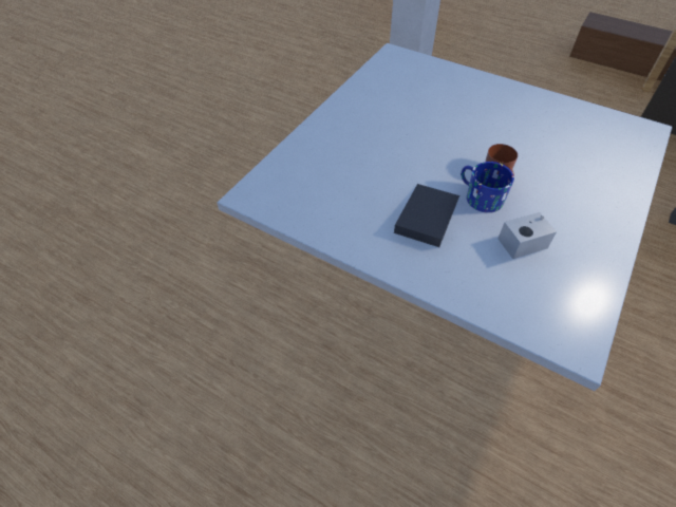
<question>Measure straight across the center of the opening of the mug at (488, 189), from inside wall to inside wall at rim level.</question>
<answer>roughly 9.0 cm</answer>
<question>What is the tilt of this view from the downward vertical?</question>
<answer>roughly 39 degrees</answer>
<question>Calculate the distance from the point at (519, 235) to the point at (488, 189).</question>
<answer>roughly 13.4 cm</answer>
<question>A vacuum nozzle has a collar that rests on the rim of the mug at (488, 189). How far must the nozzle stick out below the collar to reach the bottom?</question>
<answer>roughly 7.7 cm</answer>
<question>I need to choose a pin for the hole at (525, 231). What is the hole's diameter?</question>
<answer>roughly 3.2 cm</answer>
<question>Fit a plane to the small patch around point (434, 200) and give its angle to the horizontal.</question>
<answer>roughly 9 degrees</answer>
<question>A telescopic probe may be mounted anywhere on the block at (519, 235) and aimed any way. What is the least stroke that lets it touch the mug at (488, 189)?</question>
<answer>roughly 7.5 cm</answer>
